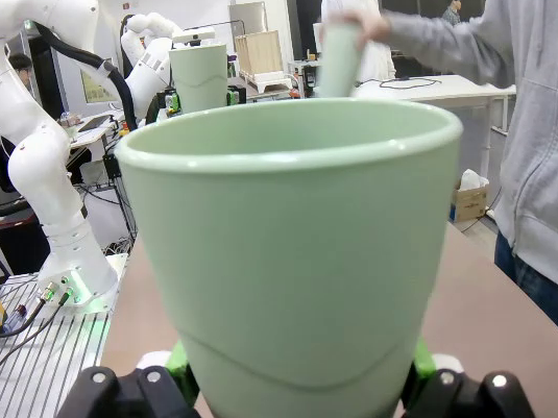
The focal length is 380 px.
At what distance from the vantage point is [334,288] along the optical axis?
0.068 metres

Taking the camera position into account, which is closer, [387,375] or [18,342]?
[387,375]

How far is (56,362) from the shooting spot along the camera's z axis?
24.59 inches

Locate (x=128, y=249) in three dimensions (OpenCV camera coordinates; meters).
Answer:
(-1.006, 0.275, 2.378)

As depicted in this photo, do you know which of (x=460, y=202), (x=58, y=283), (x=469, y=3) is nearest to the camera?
(x=58, y=283)

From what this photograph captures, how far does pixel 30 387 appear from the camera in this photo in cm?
56.2

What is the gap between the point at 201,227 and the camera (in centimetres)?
6.4

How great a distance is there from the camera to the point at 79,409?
0.076m

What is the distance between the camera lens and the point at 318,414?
0.085m

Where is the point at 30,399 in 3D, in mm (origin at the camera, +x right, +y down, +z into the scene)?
(-466, 361, 534)

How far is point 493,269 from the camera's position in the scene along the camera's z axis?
0.513 m

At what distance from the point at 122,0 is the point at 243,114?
5.689m

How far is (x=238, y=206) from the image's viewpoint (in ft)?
0.197

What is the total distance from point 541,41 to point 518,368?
433 millimetres

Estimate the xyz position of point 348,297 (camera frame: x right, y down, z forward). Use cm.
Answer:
(1.3, 1.7, 6.9)

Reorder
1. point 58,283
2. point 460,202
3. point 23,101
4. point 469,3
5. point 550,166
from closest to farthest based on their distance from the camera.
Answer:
point 550,166
point 23,101
point 58,283
point 460,202
point 469,3

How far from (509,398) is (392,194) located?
69 millimetres

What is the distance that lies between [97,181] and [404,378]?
2633 mm

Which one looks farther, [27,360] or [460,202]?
[460,202]

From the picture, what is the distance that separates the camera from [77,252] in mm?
758

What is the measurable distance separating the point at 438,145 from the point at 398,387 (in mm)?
70

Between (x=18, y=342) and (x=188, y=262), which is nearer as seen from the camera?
(x=188, y=262)

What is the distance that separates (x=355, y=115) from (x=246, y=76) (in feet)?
8.155
